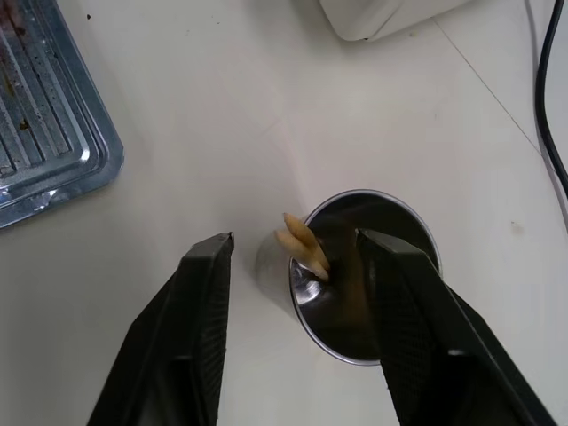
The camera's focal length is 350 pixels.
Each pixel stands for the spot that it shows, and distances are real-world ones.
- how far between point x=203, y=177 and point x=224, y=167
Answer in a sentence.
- The actual distance between point x=203, y=177 and point x=224, y=167 is close to 1.4 centimetres.
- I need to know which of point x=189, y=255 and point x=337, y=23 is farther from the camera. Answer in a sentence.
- Looking at point x=189, y=255 and point x=337, y=23, the one further back is point x=337, y=23.
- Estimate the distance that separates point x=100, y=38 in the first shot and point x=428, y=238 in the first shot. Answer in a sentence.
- As the crow flies, point x=100, y=38 in the first shot to point x=428, y=238 in the first shot is 20.0 centimetres.
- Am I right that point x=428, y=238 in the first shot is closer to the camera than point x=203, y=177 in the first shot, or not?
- yep
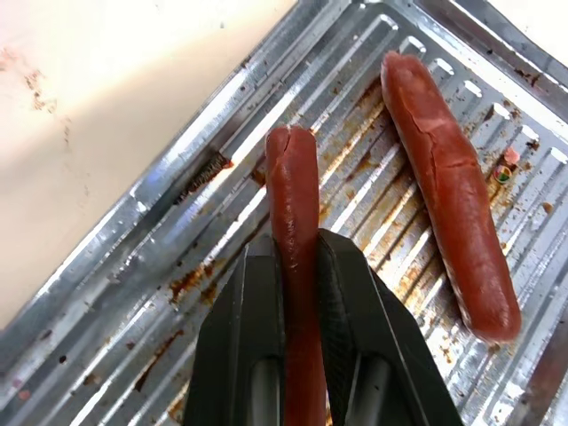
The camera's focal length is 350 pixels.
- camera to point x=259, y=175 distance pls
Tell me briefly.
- Point x=259, y=175 lies at roughly 11.3 centimetres from the camera.
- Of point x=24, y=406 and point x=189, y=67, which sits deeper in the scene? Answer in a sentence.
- Of point x=24, y=406 and point x=189, y=67, the more remote from the camera is point x=189, y=67.
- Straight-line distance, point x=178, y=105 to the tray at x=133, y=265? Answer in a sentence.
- distance from point x=178, y=105 to the tray at x=133, y=265 is roughly 5.4 centimetres
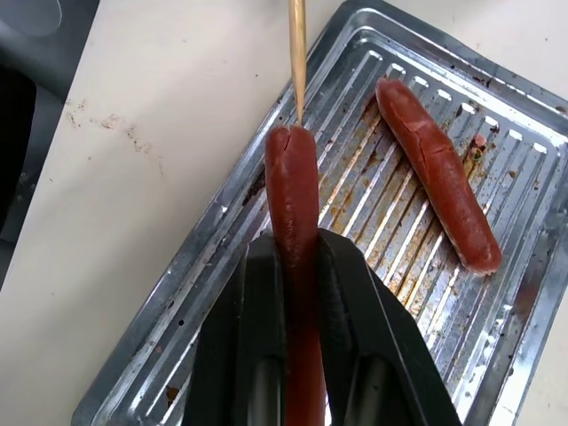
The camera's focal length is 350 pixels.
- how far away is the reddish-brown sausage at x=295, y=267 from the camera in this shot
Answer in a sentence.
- The reddish-brown sausage at x=295, y=267 lies at roughly 8.4 centimetres from the camera.
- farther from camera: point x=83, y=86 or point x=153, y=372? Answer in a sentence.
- Comparing how far point x=83, y=86 and point x=153, y=372 are from the camera, the farther is point x=83, y=86.
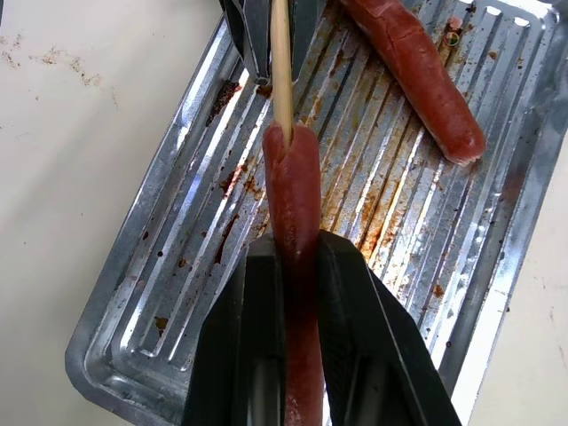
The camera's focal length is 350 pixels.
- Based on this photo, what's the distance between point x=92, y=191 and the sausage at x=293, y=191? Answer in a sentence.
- Going straight from point x=92, y=191 to the sausage at x=293, y=191 covers 9.6 centimetres.
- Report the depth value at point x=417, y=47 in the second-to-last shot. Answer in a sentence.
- Point x=417, y=47 in the second-to-last shot sits 17.6 centimetres from the camera.
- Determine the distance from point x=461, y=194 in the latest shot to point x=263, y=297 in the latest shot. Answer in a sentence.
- The vector from point x=461, y=194 in the latest shot to point x=263, y=297 in the latest shot has a length of 11.5 centimetres.
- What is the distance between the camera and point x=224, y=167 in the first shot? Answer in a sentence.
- The camera sees point x=224, y=167 in the first shot at a depth of 20.8 centimetres.
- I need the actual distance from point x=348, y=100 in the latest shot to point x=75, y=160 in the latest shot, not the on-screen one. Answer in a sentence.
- From point x=348, y=100 in the latest shot to point x=75, y=160 in the latest shot it is 11.6 centimetres.
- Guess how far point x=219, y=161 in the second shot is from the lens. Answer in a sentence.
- Point x=219, y=161 in the second shot has a depth from the camera of 11.2 centimetres.
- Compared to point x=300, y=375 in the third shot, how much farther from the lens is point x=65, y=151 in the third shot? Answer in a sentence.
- Relative to the camera, point x=65, y=151 in the third shot is deeper than point x=300, y=375 in the third shot by 7.3 centimetres.
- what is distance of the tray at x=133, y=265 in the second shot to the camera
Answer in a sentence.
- The range from the camera to the tray at x=133, y=265 in the second shot is 10.5 centimetres.
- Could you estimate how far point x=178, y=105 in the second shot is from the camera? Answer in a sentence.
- Point x=178, y=105 in the second shot lies at roughly 11.5 centimetres from the camera.
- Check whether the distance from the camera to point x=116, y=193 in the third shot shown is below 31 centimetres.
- yep
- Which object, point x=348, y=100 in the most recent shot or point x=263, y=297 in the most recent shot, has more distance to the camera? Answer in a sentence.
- Between point x=348, y=100 in the most recent shot and point x=263, y=297 in the most recent shot, the greater distance from the camera belongs to point x=348, y=100 in the most recent shot.
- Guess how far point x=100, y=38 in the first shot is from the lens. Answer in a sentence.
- The distance between the lens and point x=100, y=38 in the first shot is 19.4 centimetres.
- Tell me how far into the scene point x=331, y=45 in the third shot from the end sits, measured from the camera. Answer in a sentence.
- Point x=331, y=45 in the third shot from the end has a depth from the camera of 12.4 centimetres.
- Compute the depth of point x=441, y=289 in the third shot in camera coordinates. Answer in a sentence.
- Point x=441, y=289 in the third shot appears at a camera distance of 15.4 centimetres.
